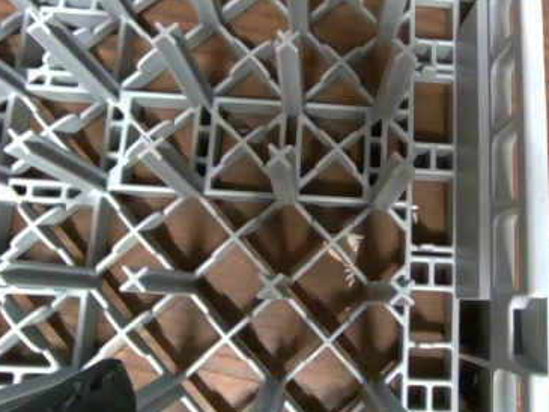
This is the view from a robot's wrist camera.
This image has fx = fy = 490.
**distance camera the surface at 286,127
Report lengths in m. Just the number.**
0.291

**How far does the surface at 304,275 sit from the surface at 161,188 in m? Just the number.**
0.094

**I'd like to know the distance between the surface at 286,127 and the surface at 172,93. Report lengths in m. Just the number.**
0.069

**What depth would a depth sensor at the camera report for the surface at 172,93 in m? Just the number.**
0.296

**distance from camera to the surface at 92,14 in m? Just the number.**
0.309

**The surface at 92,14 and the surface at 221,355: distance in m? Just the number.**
0.215

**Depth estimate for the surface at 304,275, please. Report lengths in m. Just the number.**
0.284

